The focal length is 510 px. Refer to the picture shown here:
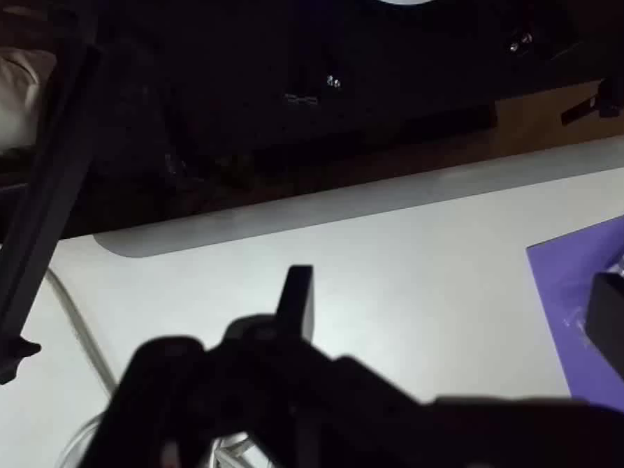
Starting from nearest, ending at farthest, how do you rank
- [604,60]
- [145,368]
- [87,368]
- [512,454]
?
[512,454]
[145,368]
[604,60]
[87,368]

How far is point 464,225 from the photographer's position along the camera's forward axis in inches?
20.99

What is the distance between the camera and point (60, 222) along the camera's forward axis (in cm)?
37.0

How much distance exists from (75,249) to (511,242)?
18.25 inches

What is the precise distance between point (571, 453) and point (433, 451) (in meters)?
0.027

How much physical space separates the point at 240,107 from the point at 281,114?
4.5 cm

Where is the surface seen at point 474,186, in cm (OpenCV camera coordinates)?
(17.2, -5.1, 53.0)

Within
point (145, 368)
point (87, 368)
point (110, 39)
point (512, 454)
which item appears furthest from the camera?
point (87, 368)

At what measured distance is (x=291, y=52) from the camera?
0.545 m

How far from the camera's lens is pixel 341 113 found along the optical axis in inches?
21.53

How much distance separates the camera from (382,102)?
1.775 ft

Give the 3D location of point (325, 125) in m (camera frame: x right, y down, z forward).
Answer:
(0.016, -0.117, 0.551)

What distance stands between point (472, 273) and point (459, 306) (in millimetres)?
39

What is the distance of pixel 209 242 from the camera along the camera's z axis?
21.85 inches

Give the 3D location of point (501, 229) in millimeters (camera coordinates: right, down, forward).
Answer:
(201, -5, 530)

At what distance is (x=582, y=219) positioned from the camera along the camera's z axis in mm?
522

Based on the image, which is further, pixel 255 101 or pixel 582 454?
pixel 255 101

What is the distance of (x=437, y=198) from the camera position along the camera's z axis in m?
0.534

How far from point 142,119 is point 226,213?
136 millimetres

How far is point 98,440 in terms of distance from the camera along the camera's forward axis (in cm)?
8.6

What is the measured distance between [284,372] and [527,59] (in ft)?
1.731

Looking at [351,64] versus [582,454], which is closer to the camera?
[582,454]

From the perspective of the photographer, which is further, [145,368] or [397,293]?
[397,293]
